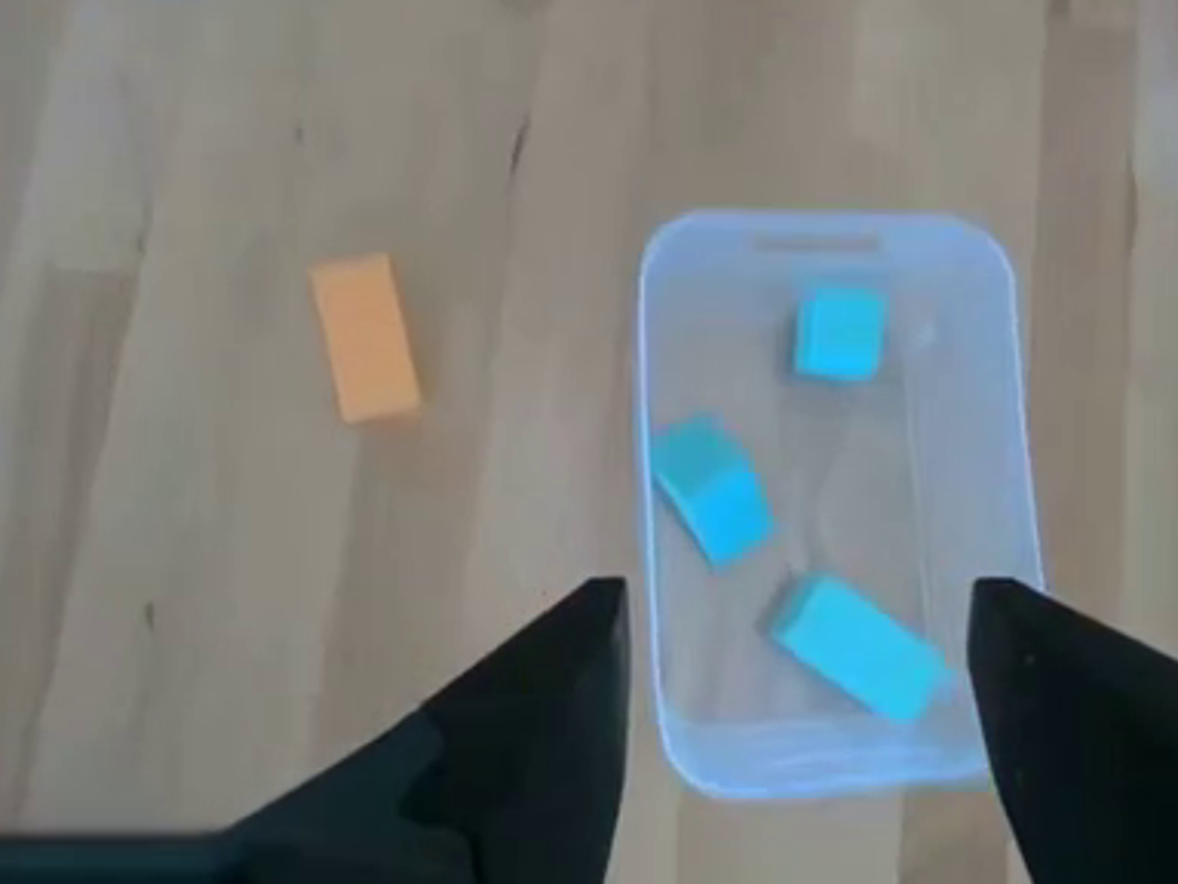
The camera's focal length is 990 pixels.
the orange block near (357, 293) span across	3 centimeters
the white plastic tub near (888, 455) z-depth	43 centimeters
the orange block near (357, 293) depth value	39 centimeters
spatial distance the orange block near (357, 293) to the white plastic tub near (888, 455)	23 centimeters
